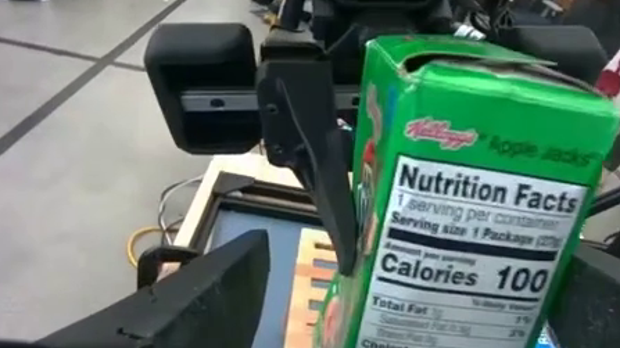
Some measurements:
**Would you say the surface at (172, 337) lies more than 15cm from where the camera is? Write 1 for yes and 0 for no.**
0

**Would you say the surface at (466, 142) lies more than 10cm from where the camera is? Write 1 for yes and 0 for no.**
0

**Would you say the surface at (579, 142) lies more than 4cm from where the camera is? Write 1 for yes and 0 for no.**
1

